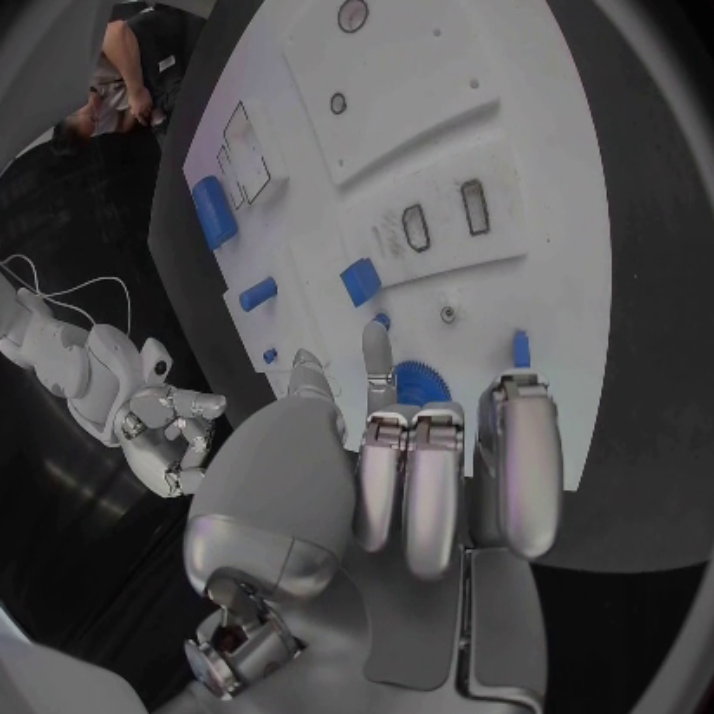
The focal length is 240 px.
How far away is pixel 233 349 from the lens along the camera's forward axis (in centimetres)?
37.5

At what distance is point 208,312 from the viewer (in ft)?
1.235

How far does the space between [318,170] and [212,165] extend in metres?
0.158

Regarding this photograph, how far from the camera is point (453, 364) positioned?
0.561ft

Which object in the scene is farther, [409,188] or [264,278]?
[264,278]

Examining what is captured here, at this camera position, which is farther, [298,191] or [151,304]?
[151,304]

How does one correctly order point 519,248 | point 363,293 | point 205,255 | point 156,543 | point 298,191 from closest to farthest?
point 519,248 < point 363,293 < point 298,191 < point 205,255 < point 156,543

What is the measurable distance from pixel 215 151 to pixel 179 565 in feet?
5.155

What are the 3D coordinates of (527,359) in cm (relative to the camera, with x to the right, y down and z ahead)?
(9.8, -0.1, 11.7)

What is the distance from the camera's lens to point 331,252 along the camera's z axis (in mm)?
186

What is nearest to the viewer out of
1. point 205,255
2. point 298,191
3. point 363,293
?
point 363,293

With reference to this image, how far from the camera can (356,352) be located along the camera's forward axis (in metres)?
0.221

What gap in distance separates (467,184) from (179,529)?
1717 millimetres

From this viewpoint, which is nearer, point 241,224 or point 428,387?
point 428,387

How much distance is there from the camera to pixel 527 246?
0.106 meters

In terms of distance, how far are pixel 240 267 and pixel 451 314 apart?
240mm

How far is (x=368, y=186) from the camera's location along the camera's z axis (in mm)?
147

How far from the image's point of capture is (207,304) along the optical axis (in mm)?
368

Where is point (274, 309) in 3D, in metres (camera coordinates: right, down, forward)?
(-0.085, -0.041, 0.238)

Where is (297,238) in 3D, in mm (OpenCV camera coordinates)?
(-52, -85, 198)

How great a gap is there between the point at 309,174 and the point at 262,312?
0.441 feet

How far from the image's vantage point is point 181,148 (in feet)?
0.790

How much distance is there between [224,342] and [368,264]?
0.335 m
